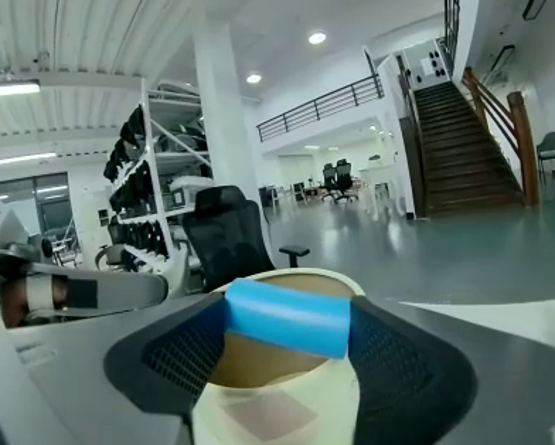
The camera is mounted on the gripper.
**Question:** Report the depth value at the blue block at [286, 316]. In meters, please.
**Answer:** around 0.093 meters

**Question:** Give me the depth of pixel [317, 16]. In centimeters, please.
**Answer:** around 309.5 centimeters

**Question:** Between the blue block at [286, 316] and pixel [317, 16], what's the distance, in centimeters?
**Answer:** around 517.2 centimeters

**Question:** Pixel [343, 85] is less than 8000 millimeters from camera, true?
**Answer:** yes

